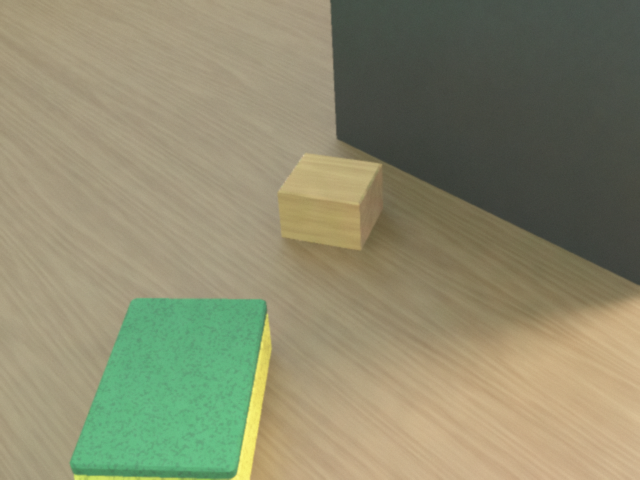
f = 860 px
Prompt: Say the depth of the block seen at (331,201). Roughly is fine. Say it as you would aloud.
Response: Forty-two centimetres

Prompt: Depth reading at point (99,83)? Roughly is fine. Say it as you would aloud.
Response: Sixty-one centimetres

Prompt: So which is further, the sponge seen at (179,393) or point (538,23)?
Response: Point (538,23)

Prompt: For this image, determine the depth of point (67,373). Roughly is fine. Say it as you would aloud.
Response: Thirty-eight centimetres

